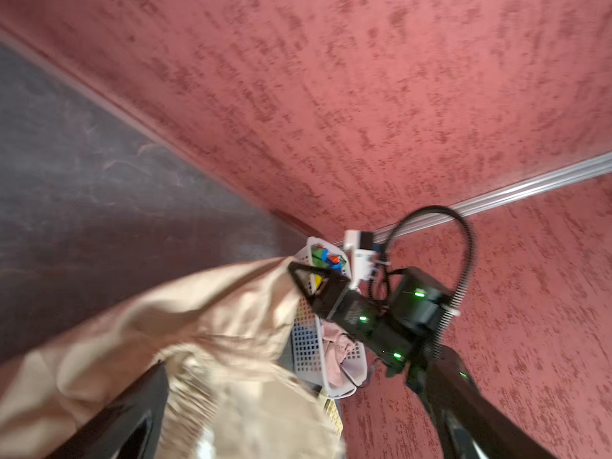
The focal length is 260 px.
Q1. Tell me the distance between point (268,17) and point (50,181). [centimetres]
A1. Just about 34.8 cm.

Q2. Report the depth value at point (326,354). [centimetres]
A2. 58.2 cm.

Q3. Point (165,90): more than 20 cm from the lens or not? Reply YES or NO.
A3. YES

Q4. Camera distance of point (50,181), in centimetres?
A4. Point (50,181) sits about 32.0 cm away.

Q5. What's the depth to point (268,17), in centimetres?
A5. Estimated at 34.6 cm.

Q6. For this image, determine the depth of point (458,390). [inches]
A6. Depth: 3.1 in.

